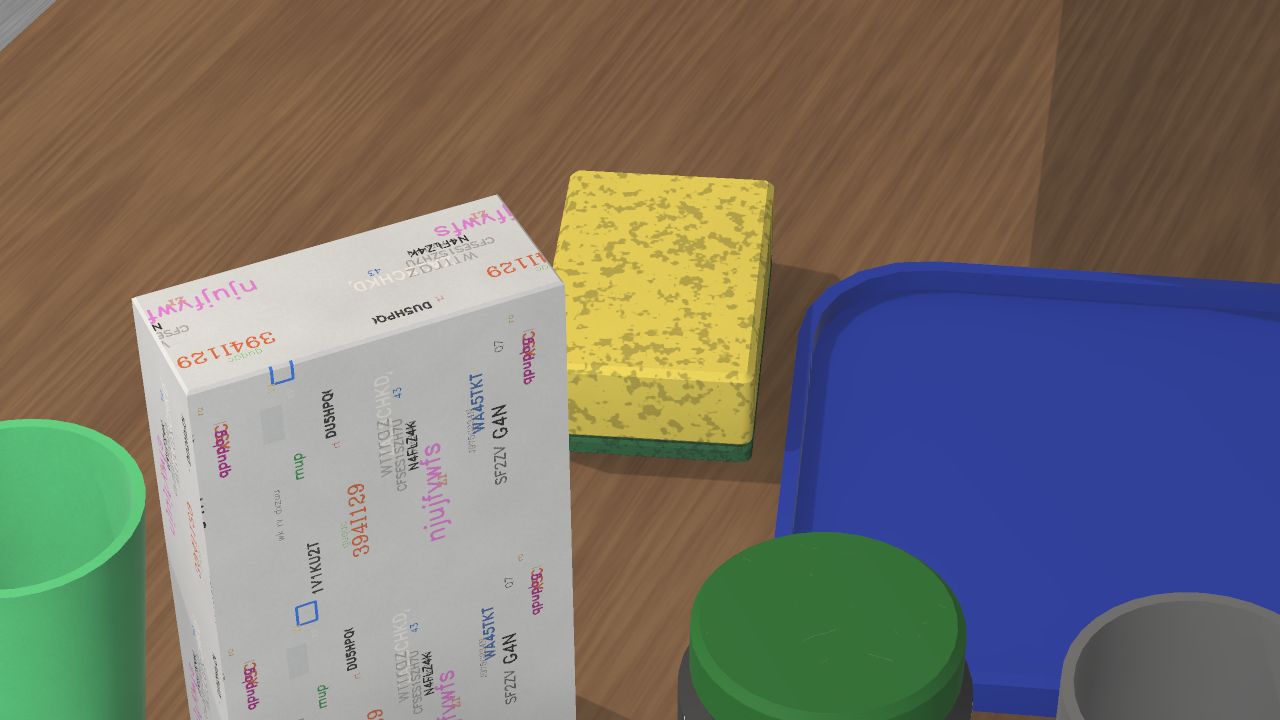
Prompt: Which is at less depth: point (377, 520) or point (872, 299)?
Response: Point (377, 520) is nearer.

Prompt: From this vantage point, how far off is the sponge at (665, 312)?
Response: Estimated at 90.7 cm.

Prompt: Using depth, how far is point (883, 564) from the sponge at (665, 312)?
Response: About 24.9 cm apart.

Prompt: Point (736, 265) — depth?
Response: Around 92.5 cm.

